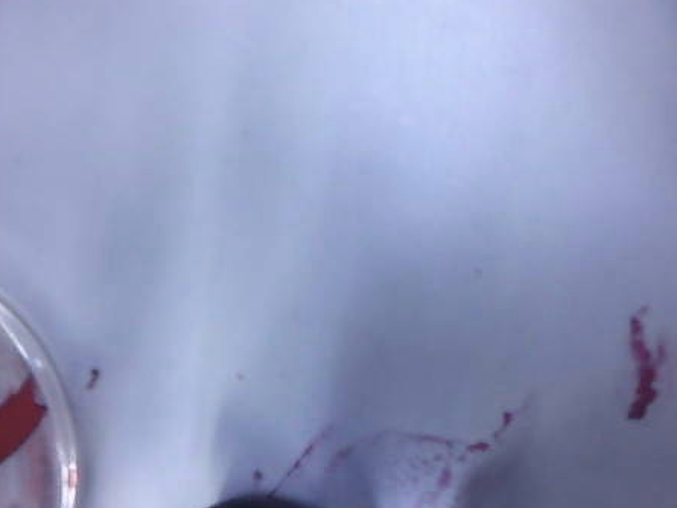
I need to know which of the spot at pixel (627,108) and the spot at pixel (102,274) is farther from the camera. The spot at pixel (102,274)
What is the distance between the camera and the spot at pixel (454,204)? No need to be exact. 11 cm
How far is the spot at pixel (627,108) from the spot at pixel (373,485)? No need to be exact. 7 cm
What's the z-distance of the spot at pixel (133,61) from the camera? No need to be exact. 12 cm
If I drew a straight line from the spot at pixel (133,61) to the spot at pixel (454,204), how long would it be? No need to be exact. 6 cm
What is the depth value of the spot at pixel (434,181)? No need to be exact. 11 cm
How far away from the viewer does the spot at pixel (373,485) sit? No need to be exact. 11 cm
Please determine how far apart the spot at pixel (434,181) and the spot at pixel (102,274) are. No need to be exact. 6 cm
